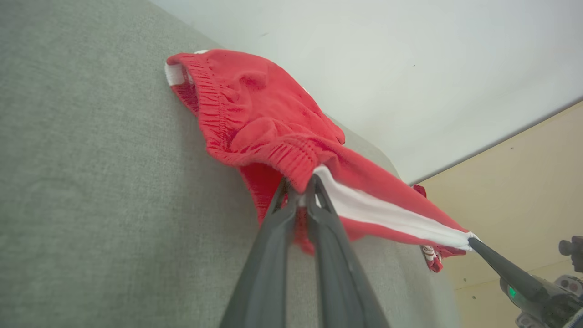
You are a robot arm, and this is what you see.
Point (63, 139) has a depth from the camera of 110 mm.
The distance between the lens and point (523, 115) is 1014 mm.
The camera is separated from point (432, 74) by 676 mm.
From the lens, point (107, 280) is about 96 mm away.
